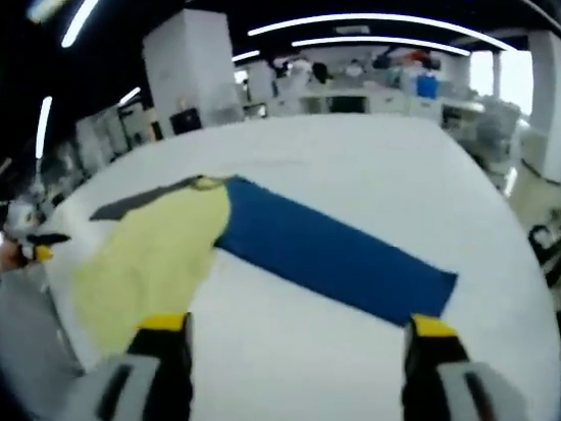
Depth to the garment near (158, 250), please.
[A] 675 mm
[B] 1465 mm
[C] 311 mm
[C]
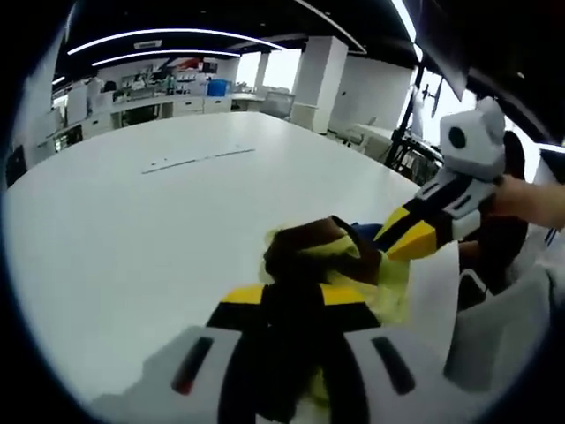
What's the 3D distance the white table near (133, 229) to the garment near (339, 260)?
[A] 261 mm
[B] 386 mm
[A]
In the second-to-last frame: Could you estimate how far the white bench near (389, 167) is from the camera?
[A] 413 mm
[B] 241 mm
[A]
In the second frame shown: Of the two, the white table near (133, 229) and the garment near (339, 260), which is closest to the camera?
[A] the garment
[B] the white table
[A]
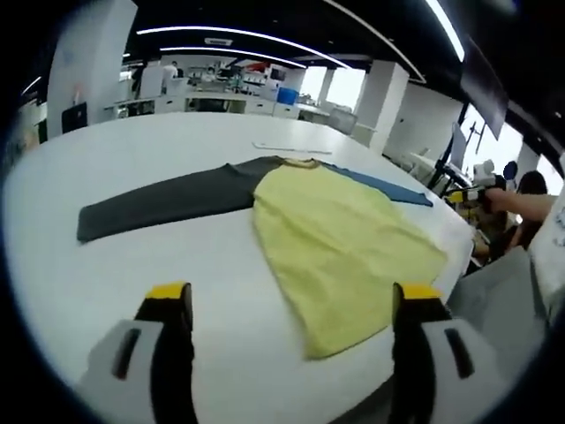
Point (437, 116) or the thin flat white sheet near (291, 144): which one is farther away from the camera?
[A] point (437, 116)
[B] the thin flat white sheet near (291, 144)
[A]
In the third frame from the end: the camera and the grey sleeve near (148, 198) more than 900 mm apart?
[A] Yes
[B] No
[B]
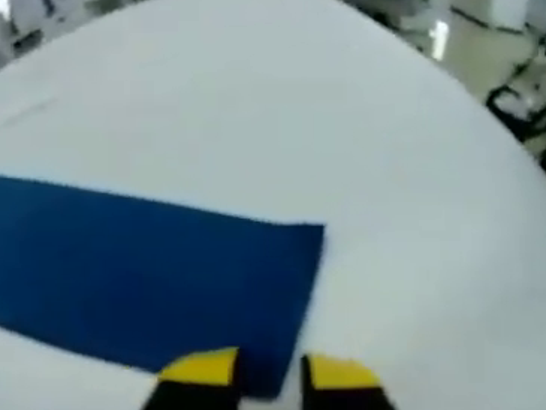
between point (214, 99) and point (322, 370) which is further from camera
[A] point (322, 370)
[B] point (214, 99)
[B]
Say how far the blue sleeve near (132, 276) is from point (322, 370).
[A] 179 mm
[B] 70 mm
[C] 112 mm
[C]
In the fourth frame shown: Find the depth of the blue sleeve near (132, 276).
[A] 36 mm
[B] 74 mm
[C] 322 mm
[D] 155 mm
[D]
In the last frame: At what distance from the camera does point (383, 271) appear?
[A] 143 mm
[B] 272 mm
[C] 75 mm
[A]
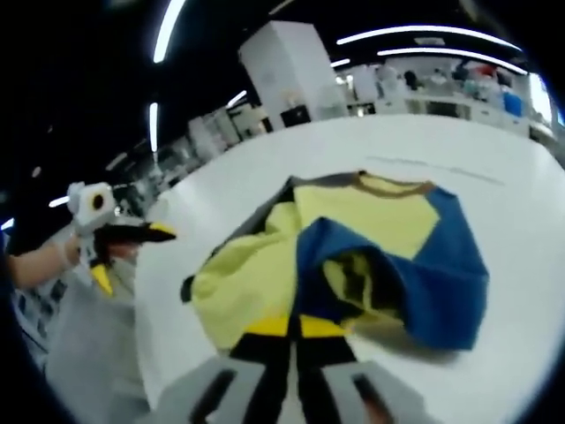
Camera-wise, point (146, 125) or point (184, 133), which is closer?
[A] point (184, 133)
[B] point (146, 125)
[B]
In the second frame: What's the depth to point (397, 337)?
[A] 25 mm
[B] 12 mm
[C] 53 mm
[C]
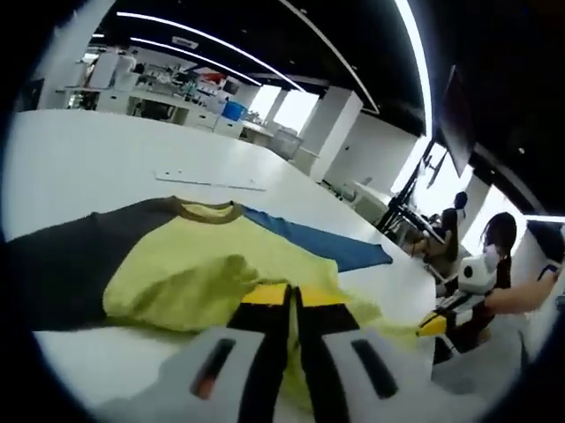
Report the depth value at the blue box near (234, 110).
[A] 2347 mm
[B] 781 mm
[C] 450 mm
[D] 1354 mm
[A]
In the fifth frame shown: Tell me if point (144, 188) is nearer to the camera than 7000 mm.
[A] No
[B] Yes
[B]
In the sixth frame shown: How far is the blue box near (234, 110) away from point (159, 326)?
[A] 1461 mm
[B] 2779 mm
[B]
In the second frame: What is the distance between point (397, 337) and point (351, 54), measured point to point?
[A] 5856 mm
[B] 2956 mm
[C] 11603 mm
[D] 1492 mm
[A]
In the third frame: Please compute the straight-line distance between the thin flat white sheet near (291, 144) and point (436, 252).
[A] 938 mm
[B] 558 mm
[B]
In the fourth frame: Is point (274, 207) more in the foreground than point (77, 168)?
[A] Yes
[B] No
[A]
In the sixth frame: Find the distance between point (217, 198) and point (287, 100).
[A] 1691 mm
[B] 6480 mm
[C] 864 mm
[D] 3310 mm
[B]
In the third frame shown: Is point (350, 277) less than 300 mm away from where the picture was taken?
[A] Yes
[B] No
[A]
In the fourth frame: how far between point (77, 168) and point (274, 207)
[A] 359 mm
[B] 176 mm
[B]
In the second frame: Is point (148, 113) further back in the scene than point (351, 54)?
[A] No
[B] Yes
[A]
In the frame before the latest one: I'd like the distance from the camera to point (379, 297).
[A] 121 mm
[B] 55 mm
[A]
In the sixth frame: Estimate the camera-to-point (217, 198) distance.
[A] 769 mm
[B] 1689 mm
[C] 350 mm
[C]
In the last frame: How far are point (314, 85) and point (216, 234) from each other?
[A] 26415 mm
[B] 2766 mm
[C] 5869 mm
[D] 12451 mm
[C]
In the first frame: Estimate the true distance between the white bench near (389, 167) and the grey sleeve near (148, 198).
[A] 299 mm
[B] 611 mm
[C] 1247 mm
[B]
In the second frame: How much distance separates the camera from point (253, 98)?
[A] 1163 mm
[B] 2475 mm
[B]
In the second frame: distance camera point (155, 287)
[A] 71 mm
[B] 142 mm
[B]
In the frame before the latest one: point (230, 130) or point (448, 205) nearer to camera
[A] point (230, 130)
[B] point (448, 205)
[B]
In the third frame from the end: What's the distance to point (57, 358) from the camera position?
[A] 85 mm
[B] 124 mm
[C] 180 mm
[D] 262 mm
[B]
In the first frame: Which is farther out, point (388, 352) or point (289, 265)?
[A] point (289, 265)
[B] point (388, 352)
[A]
